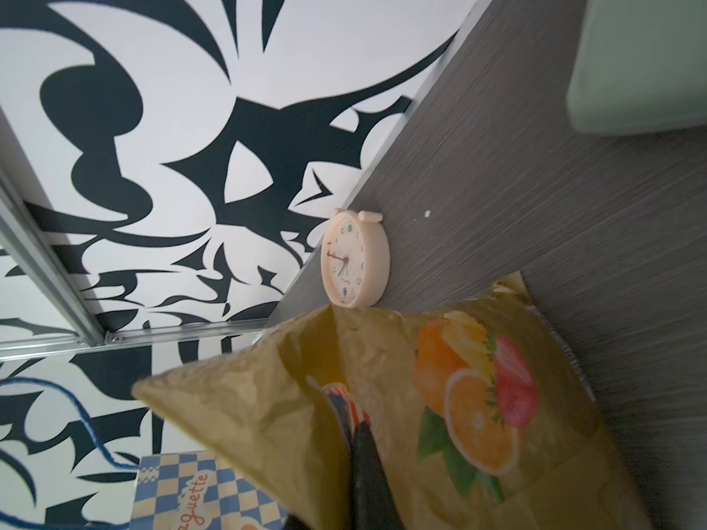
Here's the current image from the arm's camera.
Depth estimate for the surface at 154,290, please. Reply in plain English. The surface at 154,290 lies at roughly 25.0 in from the camera.
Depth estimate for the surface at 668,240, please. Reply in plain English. The surface at 668,240 lies at roughly 6.3 in from the camera.
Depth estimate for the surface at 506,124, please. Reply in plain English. The surface at 506,124 lies at roughly 9.4 in from the camera.
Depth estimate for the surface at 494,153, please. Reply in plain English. The surface at 494,153 lies at roughly 9.8 in from the camera.
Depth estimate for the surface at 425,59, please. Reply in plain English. The surface at 425,59 lies at roughly 12.8 in from the camera.
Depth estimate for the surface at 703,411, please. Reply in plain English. The surface at 703,411 lies at roughly 5.8 in from the camera.
